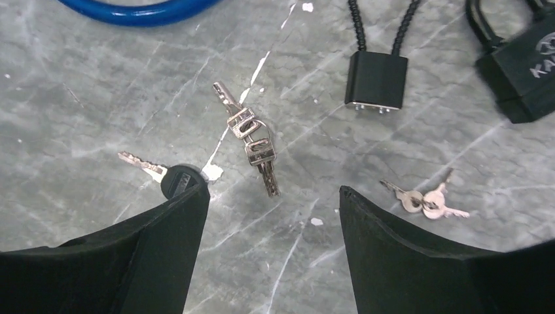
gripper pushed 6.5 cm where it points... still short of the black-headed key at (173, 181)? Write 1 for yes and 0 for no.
0

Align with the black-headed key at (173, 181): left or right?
Left.

